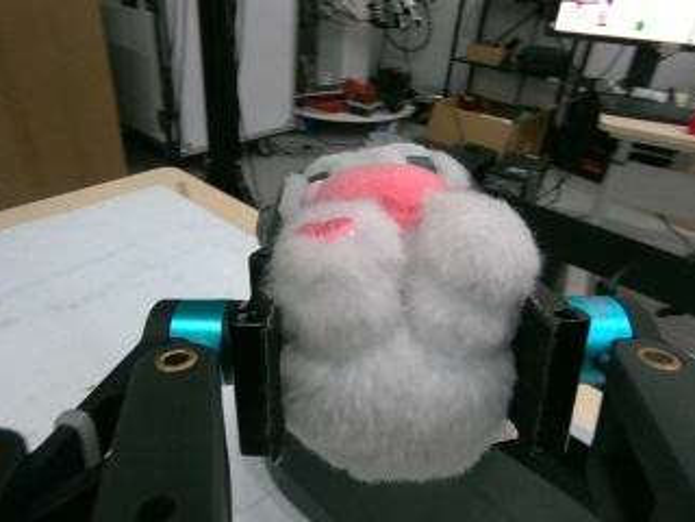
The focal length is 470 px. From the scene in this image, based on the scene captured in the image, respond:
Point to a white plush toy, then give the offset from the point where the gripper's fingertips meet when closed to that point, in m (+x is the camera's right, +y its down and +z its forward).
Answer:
(398, 316), offset (0.003, 0.003, -0.031)

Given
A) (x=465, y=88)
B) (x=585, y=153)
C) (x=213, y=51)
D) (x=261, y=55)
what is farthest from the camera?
(x=465, y=88)

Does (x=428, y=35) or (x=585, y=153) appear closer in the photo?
(x=585, y=153)

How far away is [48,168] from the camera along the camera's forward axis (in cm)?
178.1

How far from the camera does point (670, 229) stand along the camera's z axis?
6.948 ft

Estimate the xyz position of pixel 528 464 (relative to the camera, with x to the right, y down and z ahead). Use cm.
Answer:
(12.9, 14.5, 33.9)

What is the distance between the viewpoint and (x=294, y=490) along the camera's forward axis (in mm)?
289

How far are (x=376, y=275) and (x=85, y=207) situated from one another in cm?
63.6

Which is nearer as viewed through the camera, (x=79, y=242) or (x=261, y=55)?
(x=79, y=242)

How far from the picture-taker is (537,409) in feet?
0.27

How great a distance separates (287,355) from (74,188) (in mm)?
2127

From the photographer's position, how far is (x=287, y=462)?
0.32m

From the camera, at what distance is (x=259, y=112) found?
8.192ft

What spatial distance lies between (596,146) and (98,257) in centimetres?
262.2

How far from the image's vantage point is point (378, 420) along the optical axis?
3.14 inches

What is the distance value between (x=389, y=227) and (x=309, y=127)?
3.05m

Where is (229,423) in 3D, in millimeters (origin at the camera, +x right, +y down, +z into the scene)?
(-88, 120, 348)

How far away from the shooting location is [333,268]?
0.260 ft
